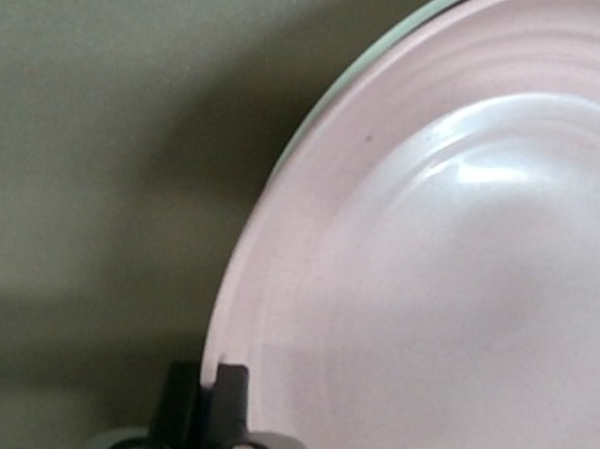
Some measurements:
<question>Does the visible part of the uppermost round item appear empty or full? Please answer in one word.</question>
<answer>Empty</answer>
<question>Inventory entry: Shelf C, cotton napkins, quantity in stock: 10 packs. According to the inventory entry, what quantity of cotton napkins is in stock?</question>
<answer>The quantity of cotton napkins in stock is 10 packs.</answer>
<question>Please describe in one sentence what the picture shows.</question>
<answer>The picture shows a glossy pale pink plate resting over a pale green one on a brownish-grey surface, with dark gripper fingers at the pink plate's rim.</answer>
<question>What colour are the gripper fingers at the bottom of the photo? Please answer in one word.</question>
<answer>Black</answer>
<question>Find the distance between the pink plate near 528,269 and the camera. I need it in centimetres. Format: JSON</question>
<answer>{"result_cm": 19.4}</answer>
